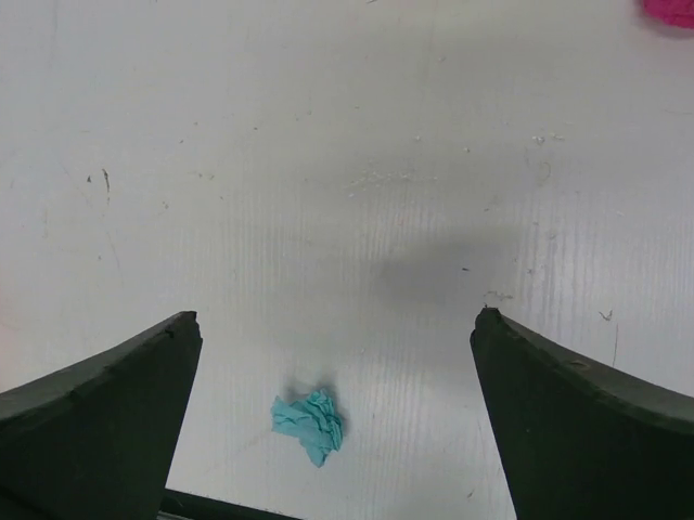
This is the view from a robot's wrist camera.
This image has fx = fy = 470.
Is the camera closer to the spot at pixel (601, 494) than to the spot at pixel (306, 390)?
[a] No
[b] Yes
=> b
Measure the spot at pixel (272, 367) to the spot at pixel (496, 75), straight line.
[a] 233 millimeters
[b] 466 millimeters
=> a
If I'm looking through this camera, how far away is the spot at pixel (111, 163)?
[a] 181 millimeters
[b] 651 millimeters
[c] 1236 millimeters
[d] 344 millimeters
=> d
